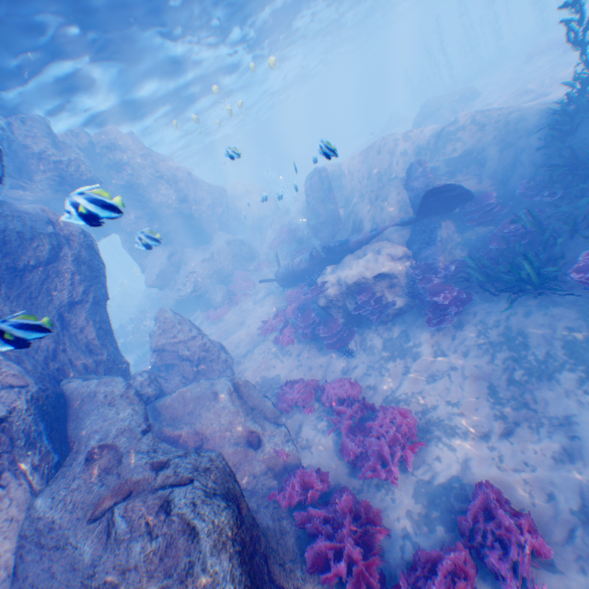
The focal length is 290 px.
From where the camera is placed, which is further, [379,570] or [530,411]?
[530,411]

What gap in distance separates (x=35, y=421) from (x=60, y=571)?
2.59 metres

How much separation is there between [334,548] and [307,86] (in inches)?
2634

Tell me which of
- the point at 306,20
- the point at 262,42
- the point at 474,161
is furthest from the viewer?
the point at 306,20

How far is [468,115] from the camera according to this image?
504 inches

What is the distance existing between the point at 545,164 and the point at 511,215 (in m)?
1.80

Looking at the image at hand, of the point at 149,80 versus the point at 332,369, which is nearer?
the point at 332,369

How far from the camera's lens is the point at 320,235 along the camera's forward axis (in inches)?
669

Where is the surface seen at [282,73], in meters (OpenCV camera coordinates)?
(-1.33, -25.51, 33.94)

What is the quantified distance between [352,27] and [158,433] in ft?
155

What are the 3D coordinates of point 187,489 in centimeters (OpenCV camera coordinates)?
(-160, 291, 440)

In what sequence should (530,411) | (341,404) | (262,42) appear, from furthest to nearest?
1. (262,42)
2. (341,404)
3. (530,411)

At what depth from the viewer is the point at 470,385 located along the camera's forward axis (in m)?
8.00

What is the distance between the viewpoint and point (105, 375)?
797 centimetres

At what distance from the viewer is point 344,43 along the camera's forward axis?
4172cm

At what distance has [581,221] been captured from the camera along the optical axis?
8.12 meters

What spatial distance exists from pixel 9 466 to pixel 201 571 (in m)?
4.26

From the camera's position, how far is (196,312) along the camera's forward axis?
22.5 m

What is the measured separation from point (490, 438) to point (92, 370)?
34.4 ft

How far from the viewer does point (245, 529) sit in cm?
430

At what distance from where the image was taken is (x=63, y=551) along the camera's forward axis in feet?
14.4

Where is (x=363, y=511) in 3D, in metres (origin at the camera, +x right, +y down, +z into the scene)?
(1.35, 4.21, 5.71)

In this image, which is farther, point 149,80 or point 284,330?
point 149,80
